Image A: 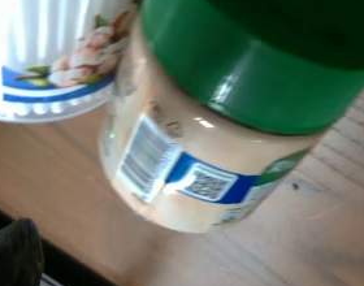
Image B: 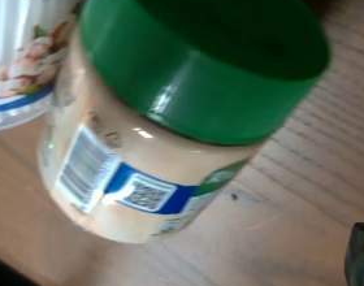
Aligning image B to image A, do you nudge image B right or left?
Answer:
right
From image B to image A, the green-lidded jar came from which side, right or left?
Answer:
left
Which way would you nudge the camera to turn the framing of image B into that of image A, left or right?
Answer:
left
